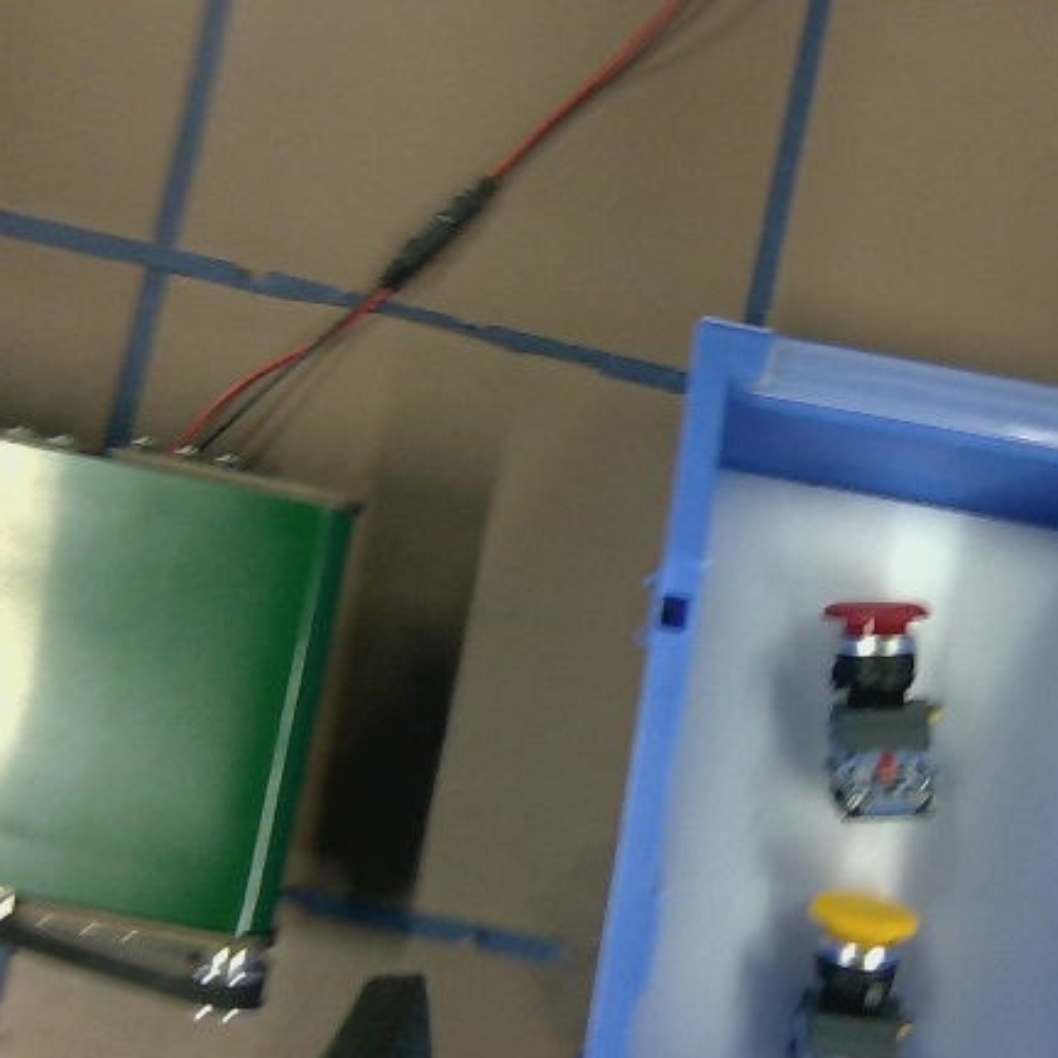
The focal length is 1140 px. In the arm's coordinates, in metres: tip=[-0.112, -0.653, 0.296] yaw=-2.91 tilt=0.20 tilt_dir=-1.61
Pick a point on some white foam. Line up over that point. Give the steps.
White foam: pixel (1027, 637)
Going straight down, the gripper lands at: (683, 797)
Offset right in the picture ≈ 0.133 m
Offset up in the picture ≈ 0.058 m
Picture right, in the arm's axes = (cos(yaw), sin(yaw)) = (cos(-2.91), sin(-2.91)) = (-0.973, -0.230)
Picture up, in the arm's axes = (-sin(yaw), cos(yaw)) = (0.230, -0.973)
Move = offset right × picture right + offset up × picture up = 0.133 × (-0.973, -0.230) + 0.058 × (0.230, -0.973) = (-0.116, -0.087) m
Goal = tip + move = (-0.112, -0.653) + (-0.116, -0.087) = (-0.228, -0.740) m
Distance to move = √((-0.116)² + (-0.087)²) = 0.145 m
Lined up before the move (within 0.02 m)? 0.145 ≥ 0.02, so no
